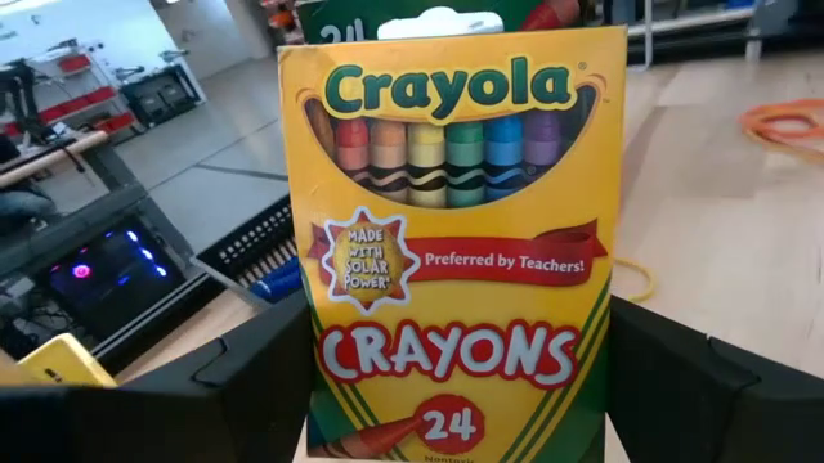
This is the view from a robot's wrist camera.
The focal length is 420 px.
| gripper advance to level with the black basket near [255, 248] | 22.1 cm |
| horizontal and vertical gripper correction for the crayon box near [453, 133] | left 0.3 cm and up 4.7 cm |
| gripper lateral delta to the black basket | left 14.2 cm |
| measured depth of the crayon box near [453, 133] | 7.5 cm |
